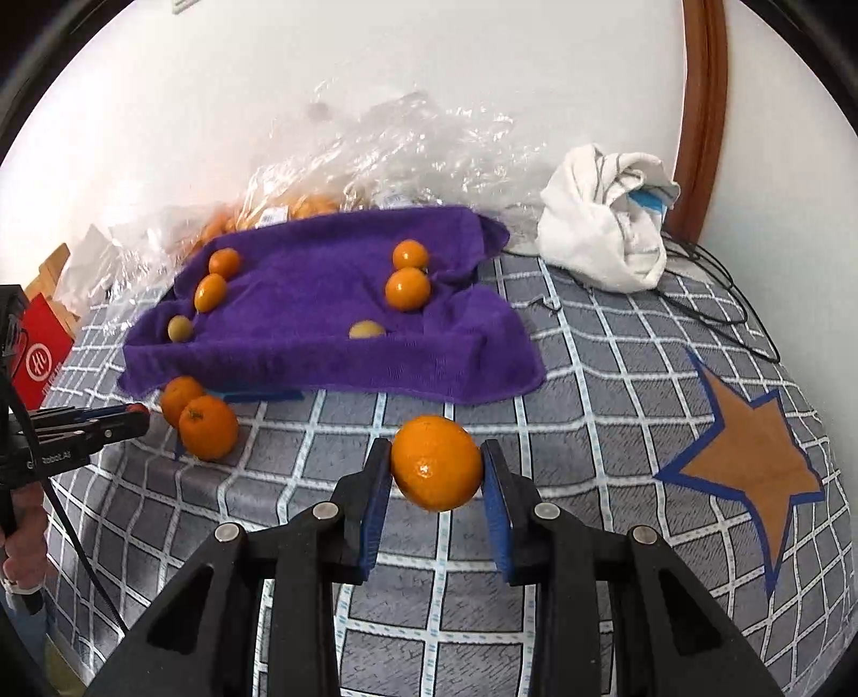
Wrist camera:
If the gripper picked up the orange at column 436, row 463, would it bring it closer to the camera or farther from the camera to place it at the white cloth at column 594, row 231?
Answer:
farther
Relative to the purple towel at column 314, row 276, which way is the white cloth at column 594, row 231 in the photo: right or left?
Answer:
right
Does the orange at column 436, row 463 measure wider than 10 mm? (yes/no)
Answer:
yes
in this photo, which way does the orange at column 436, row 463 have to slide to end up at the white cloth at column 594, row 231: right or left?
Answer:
right
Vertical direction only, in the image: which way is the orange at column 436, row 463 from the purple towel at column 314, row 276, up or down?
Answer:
down
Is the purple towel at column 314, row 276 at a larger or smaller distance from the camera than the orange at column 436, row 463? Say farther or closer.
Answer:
farther
